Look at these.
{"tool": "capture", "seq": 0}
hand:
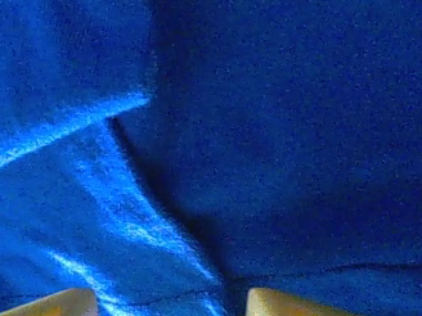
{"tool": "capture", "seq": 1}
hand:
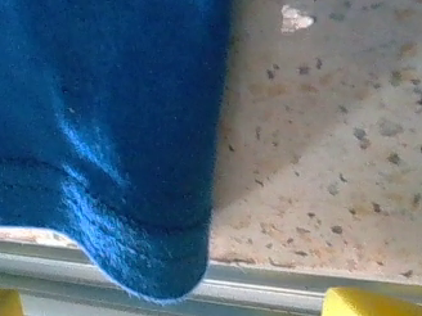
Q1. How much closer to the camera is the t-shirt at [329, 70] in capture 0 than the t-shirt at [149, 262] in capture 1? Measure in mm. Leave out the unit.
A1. 24

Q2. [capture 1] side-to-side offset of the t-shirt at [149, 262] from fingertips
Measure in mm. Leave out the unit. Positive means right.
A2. -4

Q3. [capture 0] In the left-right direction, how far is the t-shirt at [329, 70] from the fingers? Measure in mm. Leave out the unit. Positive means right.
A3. 25

